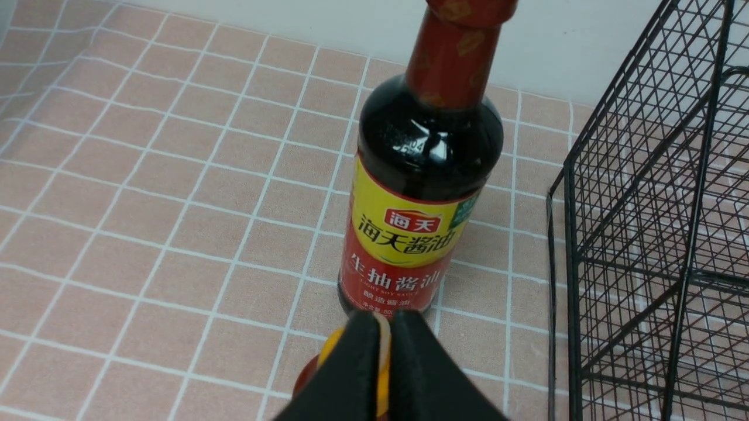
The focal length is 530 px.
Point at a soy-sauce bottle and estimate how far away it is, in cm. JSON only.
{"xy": [421, 192], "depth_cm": 21.6}
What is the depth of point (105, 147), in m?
0.397
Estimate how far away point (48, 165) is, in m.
0.380
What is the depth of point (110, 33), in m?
0.468
